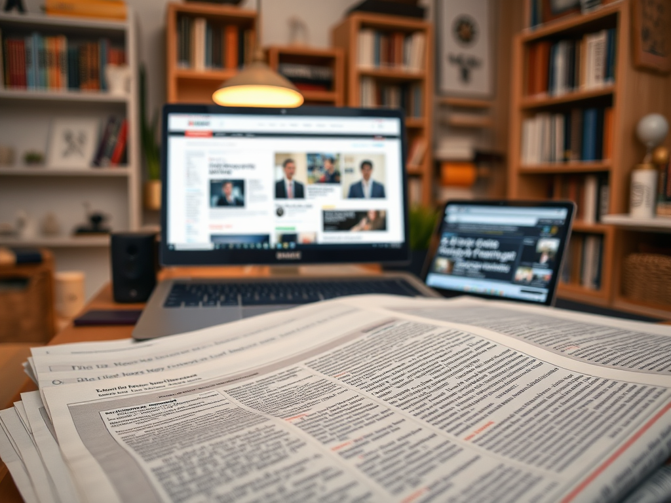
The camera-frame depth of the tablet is 946 millimetres.
